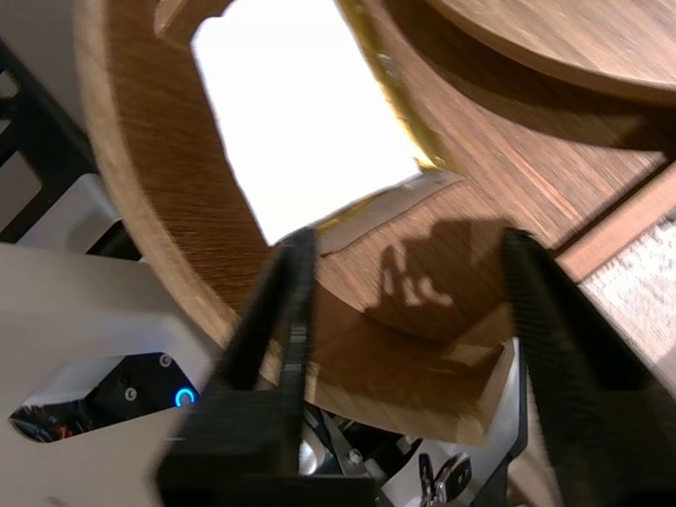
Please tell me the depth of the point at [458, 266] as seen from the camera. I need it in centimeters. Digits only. 28.0
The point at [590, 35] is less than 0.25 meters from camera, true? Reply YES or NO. YES
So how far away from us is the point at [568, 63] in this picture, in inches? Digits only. 6.7
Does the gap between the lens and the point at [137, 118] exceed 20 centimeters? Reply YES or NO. YES
